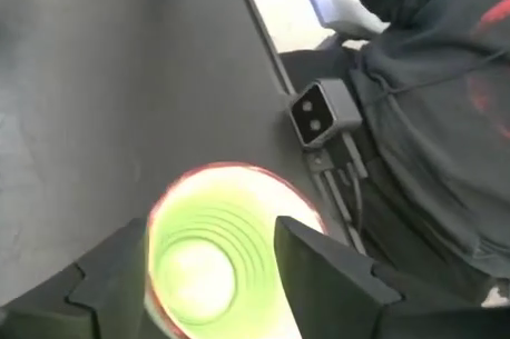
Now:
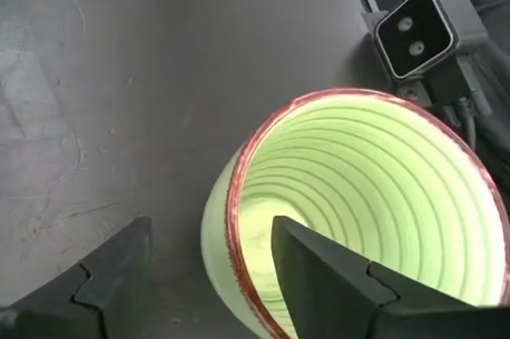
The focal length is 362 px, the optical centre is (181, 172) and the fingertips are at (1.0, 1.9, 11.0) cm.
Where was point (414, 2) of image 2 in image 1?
[312, 91]
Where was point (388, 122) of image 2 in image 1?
[265, 192]
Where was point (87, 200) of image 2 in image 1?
[50, 237]
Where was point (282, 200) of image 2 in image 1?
[202, 247]
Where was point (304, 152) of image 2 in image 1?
[212, 211]
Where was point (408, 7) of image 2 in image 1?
[308, 94]
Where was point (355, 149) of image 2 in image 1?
[247, 211]
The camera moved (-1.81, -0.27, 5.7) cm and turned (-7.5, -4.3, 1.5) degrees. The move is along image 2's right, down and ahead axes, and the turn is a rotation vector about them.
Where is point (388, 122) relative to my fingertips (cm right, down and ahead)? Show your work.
Same point in image 1: (265, 192)
Lens distortion: small
Corrected for the turn = (265, 192) rotated by (7.5, 4.3, -1.5) degrees = (294, 142)
Disparity in x = 294 - 388 = -94 px
Pixels from centre = 294 - 181 = 113 px
Depth = (focal length * move right - pixels from centre * move ahead) / disparity = (362 * (-1.81) - 113 * 5.7) / (-94) = (-655.22 - 644.1) / (-94) = -1299.32 / (-94) = 13.8 cm
Right of the camera = (x - centre x) * depth / focal length = (388 - 181) * 13.8 / 362 = 7.9 cm
Down from the camera = (y - centre y) * depth / focal length = (122 - 172) * 13.8 / 362 = -1.9 cm
Offset = (right, down, depth) - fingertips = (7.9, -1.9, 13.8) - (1.0, 1.9, 11.0) = (6.9, -3.8, 2.8) cm
Between the fingers? no
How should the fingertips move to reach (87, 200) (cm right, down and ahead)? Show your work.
Same point in image 1: (50, 237)
Lens distortion: small
Corrected for the turn = (50, 237) rotated by (7.5, 4.3, -1.5) degrees = (83, 191)
Disparity in y = 191 - 200 = -9 px, too small to triangulate
Estimated depth: about 20.4 cm
Right of the camera = (x - centre x) * depth / focal length = (87 - 181) * 20.4 / 362 = -5.3 cm
Down from the camera = (y - centre y) * depth / focal length = (200 - 172) * 20.4 / 362 = 1.6 cm
Offset = (right, down, depth) - fingertips = (-5.3, 1.6, 20.4) - (1.0, 1.9, 11.0) = (-6.3, -0.3, 9.4) cm
Between the fingers? no
